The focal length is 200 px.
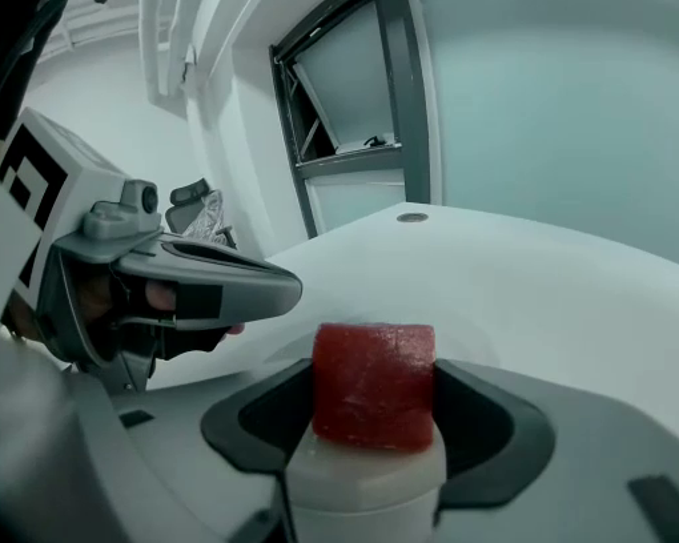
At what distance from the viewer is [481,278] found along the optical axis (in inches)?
7.48

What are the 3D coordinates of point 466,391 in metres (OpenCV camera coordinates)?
(0.043, 0.043, 0.057)

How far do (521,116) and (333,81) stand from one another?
3.362ft

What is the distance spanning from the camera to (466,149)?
558mm

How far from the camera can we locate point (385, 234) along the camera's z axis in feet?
1.136

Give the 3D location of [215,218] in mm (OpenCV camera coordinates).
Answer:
(-938, -382, 1393)

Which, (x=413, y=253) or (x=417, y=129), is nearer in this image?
(x=413, y=253)

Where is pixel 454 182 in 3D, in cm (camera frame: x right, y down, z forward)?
(43.5, -34.3, 65.5)

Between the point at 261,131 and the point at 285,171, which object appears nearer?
the point at 261,131

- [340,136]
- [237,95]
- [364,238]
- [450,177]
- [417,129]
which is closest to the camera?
[364,238]

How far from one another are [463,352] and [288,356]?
5.72 inches

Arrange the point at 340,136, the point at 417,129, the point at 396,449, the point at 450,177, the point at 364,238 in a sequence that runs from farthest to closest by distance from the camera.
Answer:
the point at 340,136 > the point at 450,177 > the point at 417,129 > the point at 364,238 > the point at 396,449

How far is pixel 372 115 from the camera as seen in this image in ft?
3.123

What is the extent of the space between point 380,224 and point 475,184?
50.7 cm

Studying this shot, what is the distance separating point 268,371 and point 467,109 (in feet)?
2.780

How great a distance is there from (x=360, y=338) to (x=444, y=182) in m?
0.816

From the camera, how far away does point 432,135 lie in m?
0.614

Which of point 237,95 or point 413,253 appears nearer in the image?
point 413,253

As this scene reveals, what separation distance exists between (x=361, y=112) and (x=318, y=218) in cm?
79.3

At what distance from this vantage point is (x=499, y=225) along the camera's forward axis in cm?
28.1

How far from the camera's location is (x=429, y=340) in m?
0.083

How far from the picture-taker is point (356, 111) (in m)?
0.997

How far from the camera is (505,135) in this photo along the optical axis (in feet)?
1.427
